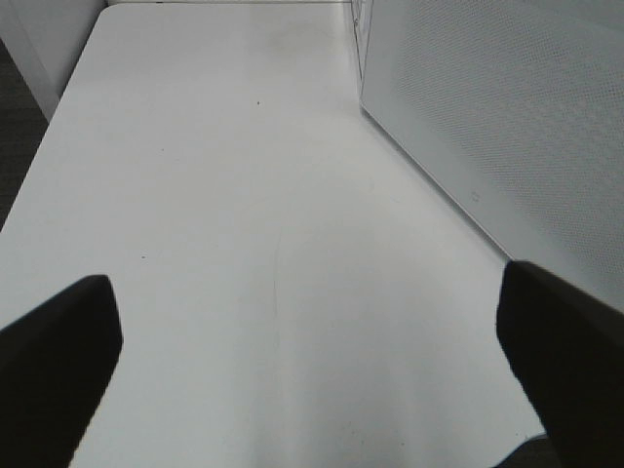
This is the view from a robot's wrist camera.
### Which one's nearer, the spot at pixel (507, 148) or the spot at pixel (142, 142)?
the spot at pixel (507, 148)

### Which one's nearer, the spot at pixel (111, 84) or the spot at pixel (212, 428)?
the spot at pixel (212, 428)

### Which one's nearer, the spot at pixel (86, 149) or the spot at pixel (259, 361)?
the spot at pixel (259, 361)

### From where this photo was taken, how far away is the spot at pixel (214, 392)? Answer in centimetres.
about 35.9 cm

